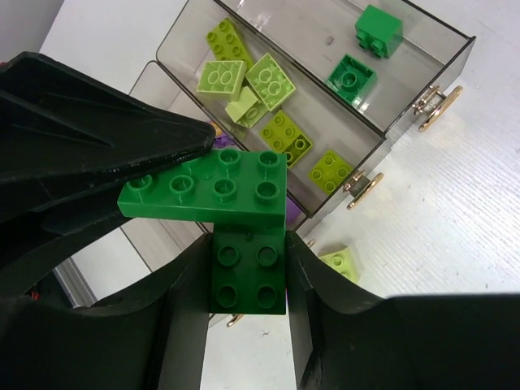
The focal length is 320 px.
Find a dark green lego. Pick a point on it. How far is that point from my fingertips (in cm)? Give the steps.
Where the fingertips would meet: at (250, 238), depth: about 14.9 cm
Dark green lego: at (378, 28), depth: about 25.0 cm
Ahead = object depth - fingertip depth = 25.0 - 14.9 = 10.1 cm
Right of the fingertips: about 9.7 cm
Down from the fingertips: about -15.2 cm
Distance = sqrt(ahead^2 + right^2 + down^2) = sqrt(10.1^2 + 9.7^2 + (-15.2)^2) = 20.7 cm
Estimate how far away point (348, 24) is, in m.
0.291
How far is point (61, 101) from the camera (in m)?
0.132
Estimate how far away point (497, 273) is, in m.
0.246
